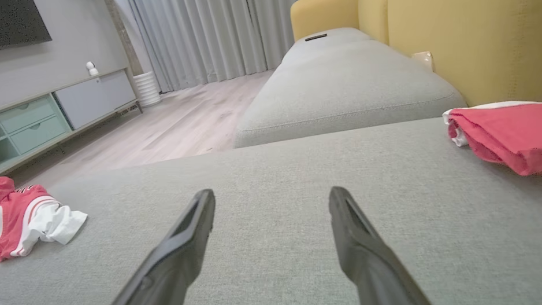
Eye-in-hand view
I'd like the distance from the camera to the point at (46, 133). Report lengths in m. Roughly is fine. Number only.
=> 2.1
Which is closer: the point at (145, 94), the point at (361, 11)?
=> point at (361, 11)
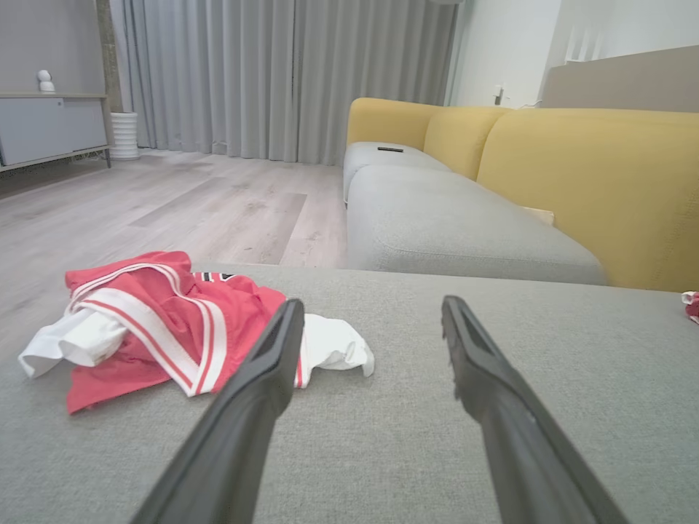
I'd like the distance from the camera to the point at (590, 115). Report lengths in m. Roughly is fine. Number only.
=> 1.0
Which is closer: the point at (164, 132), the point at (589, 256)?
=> point at (589, 256)
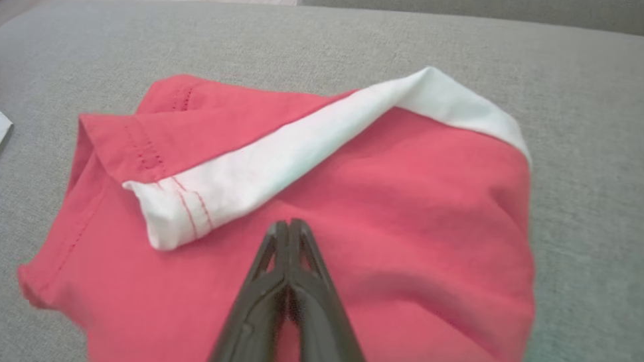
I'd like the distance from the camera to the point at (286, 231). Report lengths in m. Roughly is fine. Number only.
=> 0.1
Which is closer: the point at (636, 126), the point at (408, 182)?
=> point at (408, 182)
